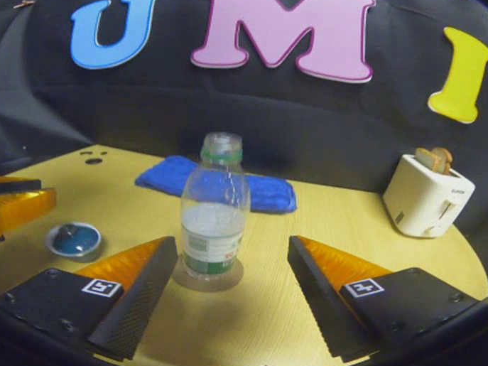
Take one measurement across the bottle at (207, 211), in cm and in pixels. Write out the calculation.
Actual size ≈ 6.0 cm
Edge pixels: (181, 209), (248, 214)
Size in the image = √((248 − 181)² + (214 − 209)²) = 67 px
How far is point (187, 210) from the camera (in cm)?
19.4
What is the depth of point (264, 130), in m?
0.549
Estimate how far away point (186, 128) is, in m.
0.591
